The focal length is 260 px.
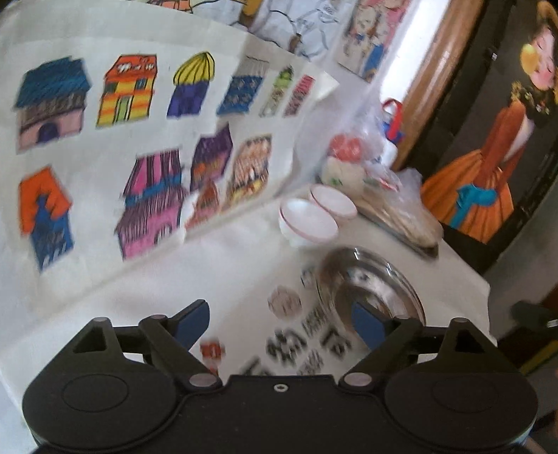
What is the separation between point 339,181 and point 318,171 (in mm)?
69

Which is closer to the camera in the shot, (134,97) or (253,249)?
(134,97)

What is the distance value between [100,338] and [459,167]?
1083 mm

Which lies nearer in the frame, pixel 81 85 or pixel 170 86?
pixel 81 85

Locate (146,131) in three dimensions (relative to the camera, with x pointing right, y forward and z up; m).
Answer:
(-0.097, 0.169, 0.071)

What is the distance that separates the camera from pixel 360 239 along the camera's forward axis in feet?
1.446

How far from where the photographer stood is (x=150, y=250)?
256 mm

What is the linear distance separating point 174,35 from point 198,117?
79 mm

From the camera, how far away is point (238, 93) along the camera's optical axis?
22.5cm

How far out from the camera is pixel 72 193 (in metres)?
0.141

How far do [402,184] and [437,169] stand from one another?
460 millimetres

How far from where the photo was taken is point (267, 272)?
0.310m

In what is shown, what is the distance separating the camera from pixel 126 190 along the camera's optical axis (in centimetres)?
18.5

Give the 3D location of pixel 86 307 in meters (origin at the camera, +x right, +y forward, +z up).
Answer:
(-0.175, 0.185, -0.070)

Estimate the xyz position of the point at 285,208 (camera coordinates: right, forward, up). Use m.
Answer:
(0.009, 0.370, 0.025)

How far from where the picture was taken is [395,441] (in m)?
0.035

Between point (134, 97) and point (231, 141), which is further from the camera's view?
point (231, 141)

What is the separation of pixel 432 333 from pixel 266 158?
0.307 meters

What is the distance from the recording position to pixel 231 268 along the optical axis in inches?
11.52

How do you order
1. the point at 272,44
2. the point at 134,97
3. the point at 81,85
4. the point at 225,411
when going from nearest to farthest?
1. the point at 225,411
2. the point at 81,85
3. the point at 134,97
4. the point at 272,44

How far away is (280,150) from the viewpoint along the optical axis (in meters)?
0.368

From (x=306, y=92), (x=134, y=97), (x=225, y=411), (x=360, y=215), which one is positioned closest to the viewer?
(x=225, y=411)

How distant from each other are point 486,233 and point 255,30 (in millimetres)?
1349
